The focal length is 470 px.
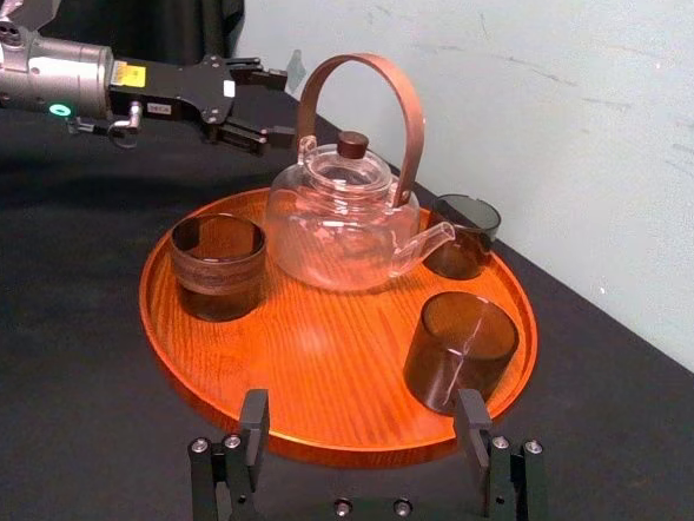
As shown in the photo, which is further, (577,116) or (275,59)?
(275,59)

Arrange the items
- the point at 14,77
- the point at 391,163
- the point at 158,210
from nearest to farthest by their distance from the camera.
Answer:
the point at 14,77, the point at 158,210, the point at 391,163

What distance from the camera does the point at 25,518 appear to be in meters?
0.23

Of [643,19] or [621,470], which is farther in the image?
[643,19]

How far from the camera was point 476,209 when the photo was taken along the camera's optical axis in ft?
1.50

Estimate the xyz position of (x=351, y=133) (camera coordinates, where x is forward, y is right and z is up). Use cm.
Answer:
(39.2, 0.4, 10.7)

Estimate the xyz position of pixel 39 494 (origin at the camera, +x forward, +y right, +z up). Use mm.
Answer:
(241, -162, -123)

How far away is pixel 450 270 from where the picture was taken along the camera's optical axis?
444 mm

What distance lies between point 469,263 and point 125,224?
335 millimetres

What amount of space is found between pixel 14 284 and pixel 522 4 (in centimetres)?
52.4

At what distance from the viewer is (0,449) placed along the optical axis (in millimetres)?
257

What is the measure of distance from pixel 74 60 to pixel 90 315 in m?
0.19

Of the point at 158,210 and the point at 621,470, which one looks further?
the point at 158,210

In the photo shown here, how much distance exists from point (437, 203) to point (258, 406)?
0.33 meters

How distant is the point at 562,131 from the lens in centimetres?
45.1

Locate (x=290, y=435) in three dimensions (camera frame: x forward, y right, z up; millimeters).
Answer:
(269, -33, -102)

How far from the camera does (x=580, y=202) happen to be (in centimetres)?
45.0

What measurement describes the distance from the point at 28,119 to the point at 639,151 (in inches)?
28.30

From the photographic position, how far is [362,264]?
384 millimetres

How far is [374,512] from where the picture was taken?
119 mm

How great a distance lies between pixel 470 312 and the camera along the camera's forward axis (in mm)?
332

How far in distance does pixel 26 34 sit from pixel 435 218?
14.13 inches

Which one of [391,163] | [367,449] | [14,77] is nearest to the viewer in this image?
[367,449]
